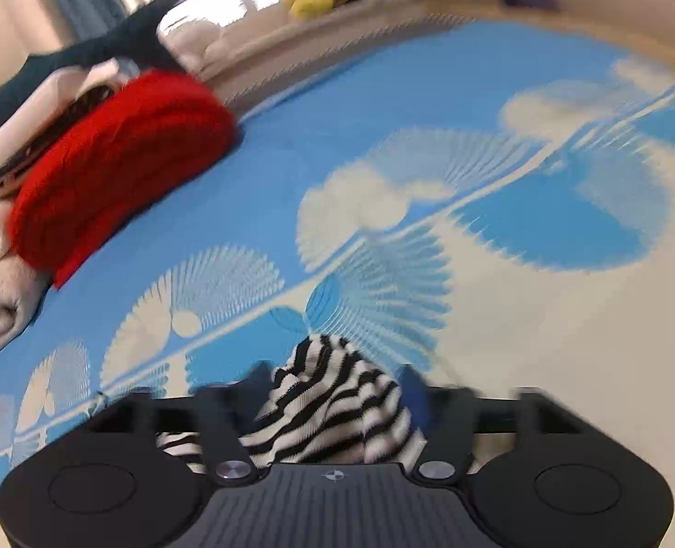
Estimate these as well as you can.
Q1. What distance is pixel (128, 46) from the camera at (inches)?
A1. 22.9 inches

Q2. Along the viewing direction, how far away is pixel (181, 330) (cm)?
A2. 35.1 centimeters

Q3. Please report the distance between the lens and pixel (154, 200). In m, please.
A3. 0.657 meters

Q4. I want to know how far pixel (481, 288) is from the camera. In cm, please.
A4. 24.6 centimeters

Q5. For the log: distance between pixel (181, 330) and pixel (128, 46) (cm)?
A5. 73.0 centimeters

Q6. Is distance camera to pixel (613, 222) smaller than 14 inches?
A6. yes

